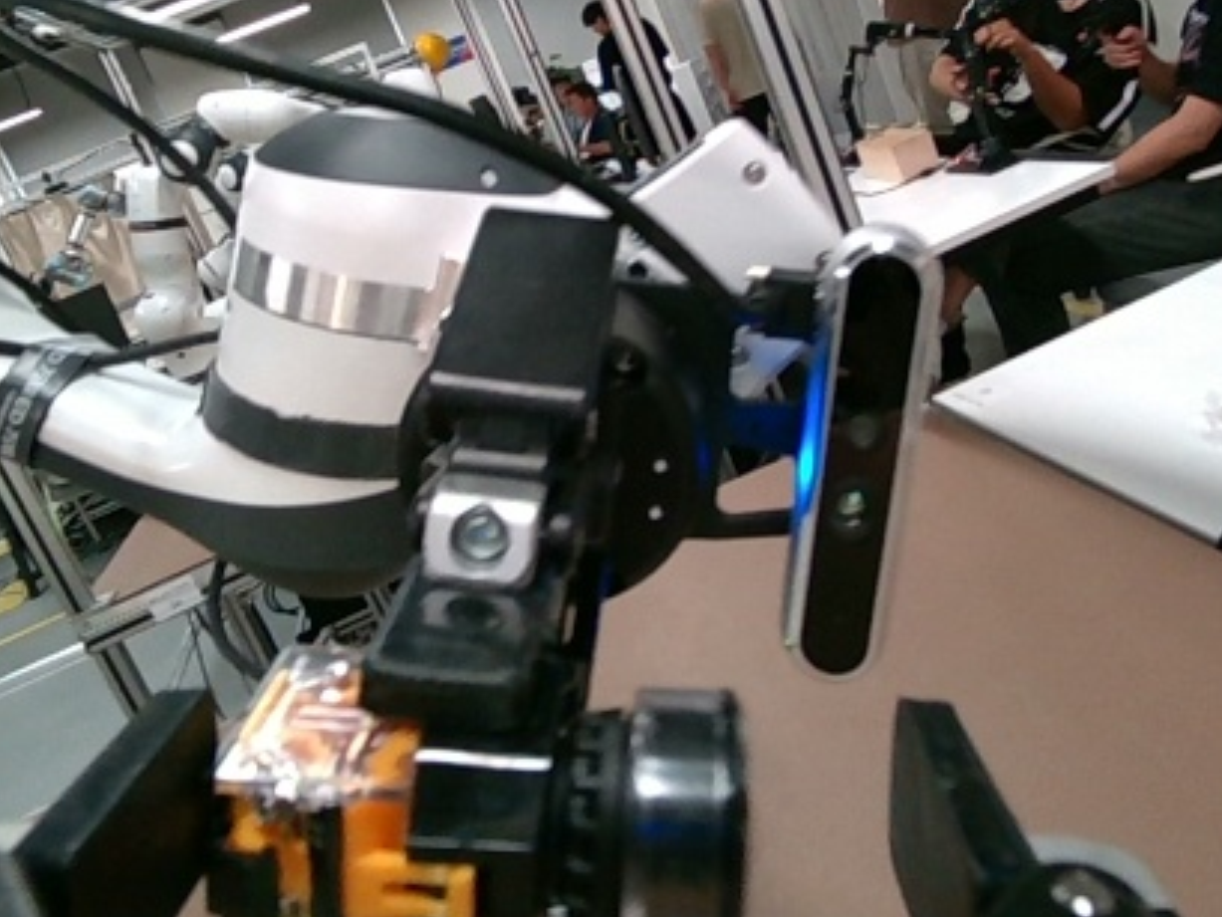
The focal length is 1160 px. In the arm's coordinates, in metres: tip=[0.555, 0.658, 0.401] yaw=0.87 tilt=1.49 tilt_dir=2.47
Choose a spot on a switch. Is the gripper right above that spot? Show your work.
Switch: at (342, 831)
Where the gripper would land: (564, 724)
Gap right in the image ~ -0.025 m
Gap up in the image ~ -0.023 m
Image right, in the arm's axes = (cos(yaw), sin(yaw)) = (cos(0.87), sin(0.87)) = (0.645, 0.764)
Image up, in the arm's axes = (-sin(yaw), cos(yaw)) = (-0.764, 0.645)
Move = gap right * image right + gap up * image up = -0.025 * (0.645, 0.764) + (-0.023) * (-0.764, 0.645) = (0.001, -0.034) m
New position = tip + move = (0.555, 0.658) + (0.001, -0.034) = (0.556, 0.624) m
Length of the move = sqrt(0.001**2 + (-0.034)**2) = 0.034 m
Lined up (within 0.02 m)? 0.034 >= 0.02, so no
